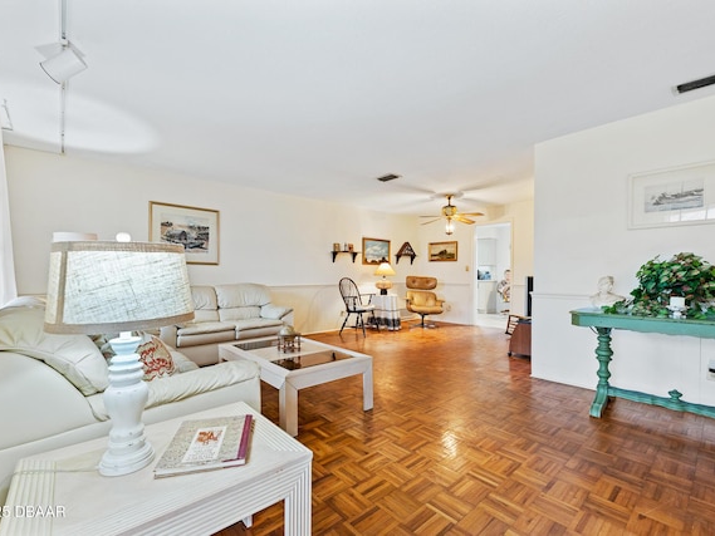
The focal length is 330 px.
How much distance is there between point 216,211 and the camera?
15.4 feet

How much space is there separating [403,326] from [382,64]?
5.10 m

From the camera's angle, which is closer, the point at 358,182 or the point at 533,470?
the point at 533,470

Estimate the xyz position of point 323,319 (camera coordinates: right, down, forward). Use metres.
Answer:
(-0.61, 0.93, 5.97)

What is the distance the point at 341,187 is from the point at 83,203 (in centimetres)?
311

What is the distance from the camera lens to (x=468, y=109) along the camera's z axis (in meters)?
2.55

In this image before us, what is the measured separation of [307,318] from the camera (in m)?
5.74

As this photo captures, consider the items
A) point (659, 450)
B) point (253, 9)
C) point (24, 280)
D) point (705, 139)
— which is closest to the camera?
point (253, 9)

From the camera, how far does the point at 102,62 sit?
2.03 meters

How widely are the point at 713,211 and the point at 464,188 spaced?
9.30 ft

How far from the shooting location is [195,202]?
4543 millimetres

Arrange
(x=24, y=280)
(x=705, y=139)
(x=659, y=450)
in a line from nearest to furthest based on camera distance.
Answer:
(x=659, y=450), (x=705, y=139), (x=24, y=280)

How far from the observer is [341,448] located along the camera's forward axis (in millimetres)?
2027

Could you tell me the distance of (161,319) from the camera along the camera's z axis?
949 millimetres

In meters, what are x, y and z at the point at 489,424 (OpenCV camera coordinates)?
(0.94, 1.11, 2.30)

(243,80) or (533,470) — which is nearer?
(533,470)

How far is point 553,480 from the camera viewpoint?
1.68 metres

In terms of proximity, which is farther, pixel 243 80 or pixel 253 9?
pixel 243 80

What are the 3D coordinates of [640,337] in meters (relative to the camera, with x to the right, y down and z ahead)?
(2.38, 0.58, 2.70)

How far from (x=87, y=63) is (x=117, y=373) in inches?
81.8

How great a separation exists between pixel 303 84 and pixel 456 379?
2.91 meters

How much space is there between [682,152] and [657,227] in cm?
59

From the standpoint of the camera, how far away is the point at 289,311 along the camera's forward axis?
4565mm
